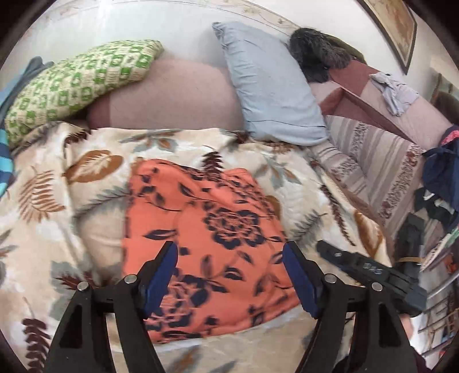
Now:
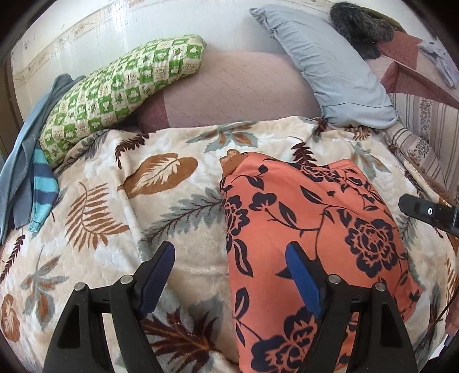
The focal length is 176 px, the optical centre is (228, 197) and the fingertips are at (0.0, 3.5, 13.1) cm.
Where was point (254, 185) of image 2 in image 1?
[143, 181]
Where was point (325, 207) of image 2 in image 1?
[193, 199]
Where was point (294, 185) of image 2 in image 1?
[174, 182]
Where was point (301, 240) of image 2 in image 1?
[165, 216]
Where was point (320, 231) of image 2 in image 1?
[182, 212]
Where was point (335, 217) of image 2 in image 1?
[198, 204]
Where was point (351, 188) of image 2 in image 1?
[227, 187]
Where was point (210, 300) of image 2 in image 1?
[113, 264]
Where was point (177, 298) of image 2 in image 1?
[92, 261]
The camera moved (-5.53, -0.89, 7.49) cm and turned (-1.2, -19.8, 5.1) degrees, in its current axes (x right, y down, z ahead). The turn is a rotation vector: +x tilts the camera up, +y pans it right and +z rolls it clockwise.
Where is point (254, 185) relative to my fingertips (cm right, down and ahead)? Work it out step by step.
Same point in image 1: (143, 181)
Lens distortion: too large to triangulate
Estimated depth ≈ 18.8 cm
Right of the camera = (x - centre x) * depth / focal length = (254 - 228) * 18.8 / 176 = 2.8 cm
Down from the camera = (y - centre y) * depth / focal length = (185 - 197) * 18.8 / 176 = -1.3 cm
Offset = (right, down, depth) - fingertips = (2.8, -1.3, 18.8) - (0.0, 3.5, 13.1) = (2.8, -4.8, 5.7) cm
Between the fingers? no
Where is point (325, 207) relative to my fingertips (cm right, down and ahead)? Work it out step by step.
Same point in image 1: (193, 199)
Lens distortion: too large to triangulate
Estimated depth ≈ 16.4 cm
Right of the camera ≈ 10.0 cm
Down from the camera ≈ 1.1 cm
Offset = (right, down, depth) - fingertips = (10.0, 1.1, 16.4) - (0.0, 3.5, 13.1) = (10.0, -2.4, 3.3) cm
Between the fingers? no
